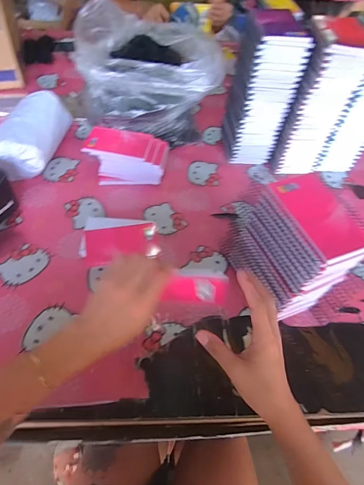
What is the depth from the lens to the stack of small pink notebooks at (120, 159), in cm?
67.7
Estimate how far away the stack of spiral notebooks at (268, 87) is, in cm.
66.0
